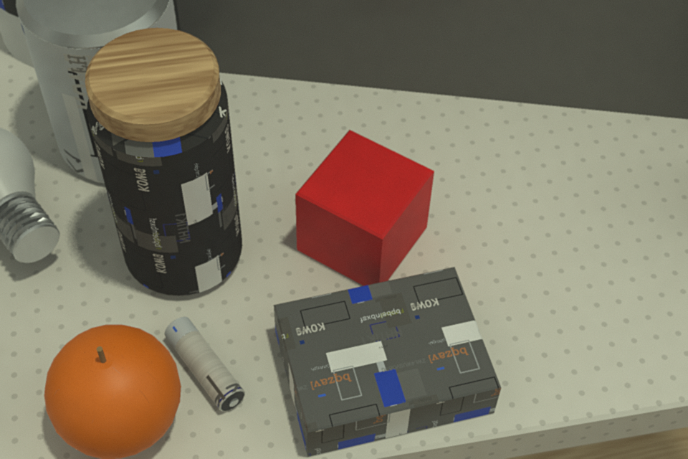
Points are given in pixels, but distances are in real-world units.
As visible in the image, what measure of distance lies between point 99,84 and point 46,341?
14.7 cm

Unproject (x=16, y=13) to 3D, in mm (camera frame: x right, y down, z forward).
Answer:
(-183, -121, 604)

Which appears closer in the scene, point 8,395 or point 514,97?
point 8,395

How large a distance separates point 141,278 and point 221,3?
162 millimetres

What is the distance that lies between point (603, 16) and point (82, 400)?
1.078 feet

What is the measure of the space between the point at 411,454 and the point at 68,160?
244mm

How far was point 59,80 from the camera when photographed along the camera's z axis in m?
0.524

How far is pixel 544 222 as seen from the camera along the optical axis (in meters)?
0.578

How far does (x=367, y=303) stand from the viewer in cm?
51.5

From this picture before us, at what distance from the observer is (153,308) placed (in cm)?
54.2

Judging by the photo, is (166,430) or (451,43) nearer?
(166,430)

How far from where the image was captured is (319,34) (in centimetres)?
60.4

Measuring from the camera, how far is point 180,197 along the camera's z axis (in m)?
0.478

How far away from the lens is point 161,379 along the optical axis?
0.469 metres

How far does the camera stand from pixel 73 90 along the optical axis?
0.526 m

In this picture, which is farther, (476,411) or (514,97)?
(514,97)

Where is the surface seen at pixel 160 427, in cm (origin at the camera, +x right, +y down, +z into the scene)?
(-8.0, 8.6, 47.2)
